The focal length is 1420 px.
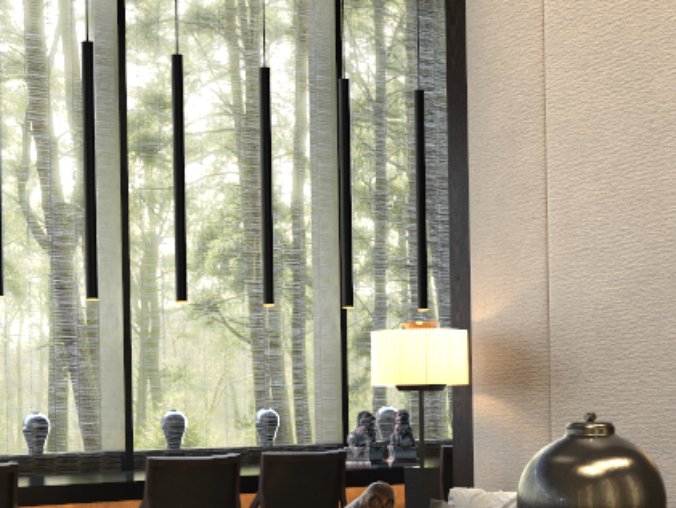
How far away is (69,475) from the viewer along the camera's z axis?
7.49 meters

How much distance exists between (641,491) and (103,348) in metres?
6.01

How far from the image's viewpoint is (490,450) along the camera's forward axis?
5517mm

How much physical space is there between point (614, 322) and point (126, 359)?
4.14m

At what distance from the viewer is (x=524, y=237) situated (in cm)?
541

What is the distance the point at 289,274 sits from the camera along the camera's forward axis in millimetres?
24187

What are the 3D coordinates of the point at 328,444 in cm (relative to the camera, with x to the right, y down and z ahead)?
(-6, 123, 919)

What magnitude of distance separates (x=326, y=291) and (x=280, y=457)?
287cm

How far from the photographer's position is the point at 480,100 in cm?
568

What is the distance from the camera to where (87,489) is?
6.61m

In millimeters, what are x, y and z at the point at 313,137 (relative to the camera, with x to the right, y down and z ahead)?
(-147, -740, 9353)

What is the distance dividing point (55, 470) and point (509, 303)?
3.72 metres

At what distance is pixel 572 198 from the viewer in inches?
204

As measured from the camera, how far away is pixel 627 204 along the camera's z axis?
494cm

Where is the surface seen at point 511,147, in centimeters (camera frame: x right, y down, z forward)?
(67, -41, 550)

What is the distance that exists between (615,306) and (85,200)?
3147 mm

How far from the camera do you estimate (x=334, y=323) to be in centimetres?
929

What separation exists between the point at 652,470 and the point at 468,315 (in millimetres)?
2891
